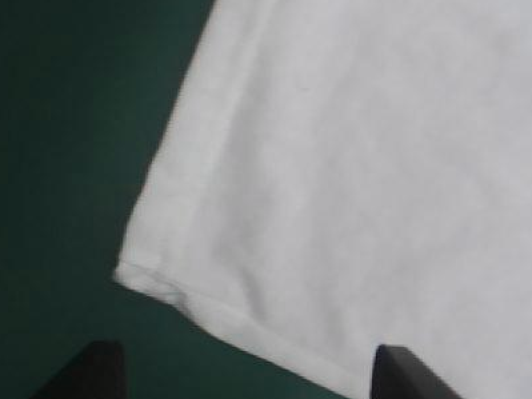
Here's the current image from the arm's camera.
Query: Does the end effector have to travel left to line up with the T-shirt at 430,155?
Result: No
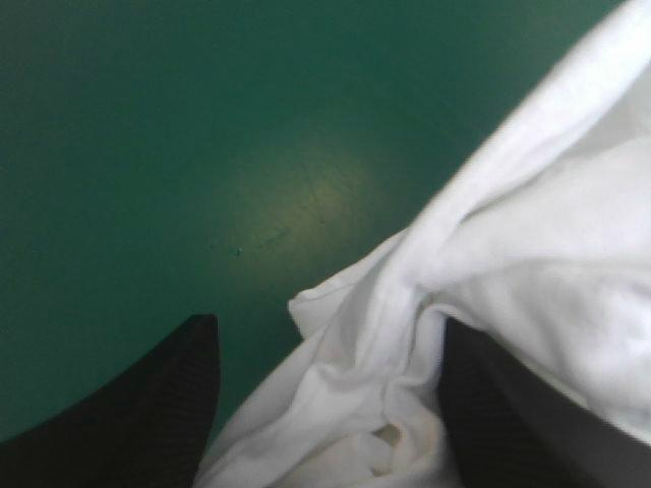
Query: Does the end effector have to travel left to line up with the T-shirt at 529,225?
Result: No
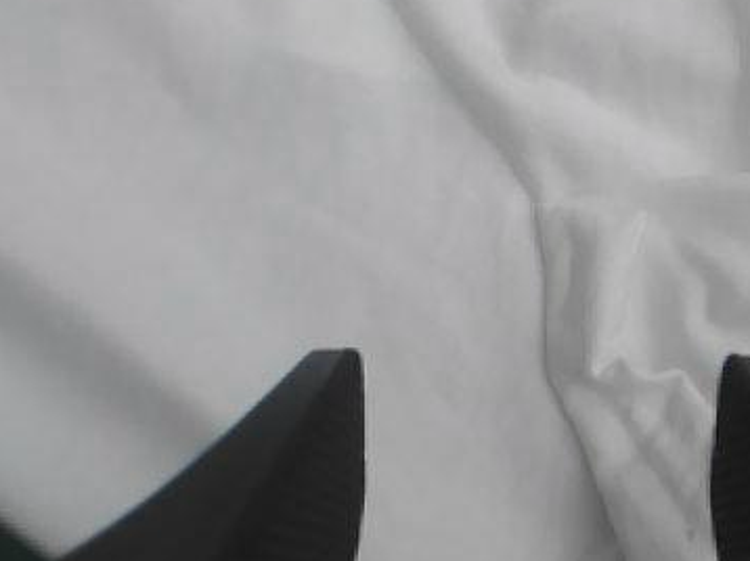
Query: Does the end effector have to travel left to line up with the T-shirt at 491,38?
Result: Yes
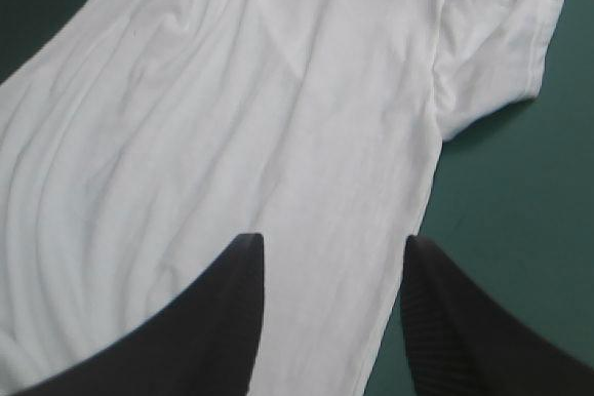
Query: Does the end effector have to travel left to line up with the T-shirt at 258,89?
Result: Yes
